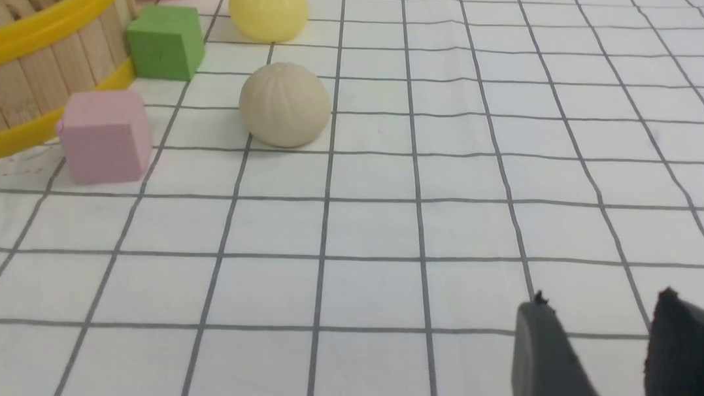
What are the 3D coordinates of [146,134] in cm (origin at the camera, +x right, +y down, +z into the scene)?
(-11.1, -3.4, 32.7)

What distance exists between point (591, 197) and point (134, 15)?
0.303 metres

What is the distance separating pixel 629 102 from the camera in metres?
0.380

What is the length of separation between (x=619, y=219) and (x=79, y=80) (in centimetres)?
30.6

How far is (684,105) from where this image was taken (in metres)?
0.378

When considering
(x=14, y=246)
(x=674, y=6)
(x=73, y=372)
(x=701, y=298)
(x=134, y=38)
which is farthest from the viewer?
(x=674, y=6)

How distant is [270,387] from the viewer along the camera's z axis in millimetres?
233

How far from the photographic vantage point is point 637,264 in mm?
279

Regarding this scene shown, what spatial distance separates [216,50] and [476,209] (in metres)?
0.227

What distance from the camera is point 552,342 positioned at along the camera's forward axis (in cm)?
9.2

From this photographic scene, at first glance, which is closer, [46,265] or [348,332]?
[348,332]

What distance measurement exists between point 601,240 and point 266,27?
10.34 inches

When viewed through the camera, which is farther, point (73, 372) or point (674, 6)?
point (674, 6)

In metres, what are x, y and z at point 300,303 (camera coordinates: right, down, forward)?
(-0.023, 0.047, 0.262)

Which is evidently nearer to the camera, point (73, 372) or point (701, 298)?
point (73, 372)

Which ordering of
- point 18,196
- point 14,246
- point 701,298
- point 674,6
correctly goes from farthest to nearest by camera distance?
point 674,6 > point 18,196 > point 14,246 > point 701,298

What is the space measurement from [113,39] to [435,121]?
0.656ft

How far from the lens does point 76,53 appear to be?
33.8cm

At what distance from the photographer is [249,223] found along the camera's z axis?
0.298 metres

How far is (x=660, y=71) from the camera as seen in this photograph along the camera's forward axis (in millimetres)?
408

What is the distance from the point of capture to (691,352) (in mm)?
92

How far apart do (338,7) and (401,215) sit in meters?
0.239

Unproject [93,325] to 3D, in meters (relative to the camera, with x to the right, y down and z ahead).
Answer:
(-0.109, 0.054, 0.254)
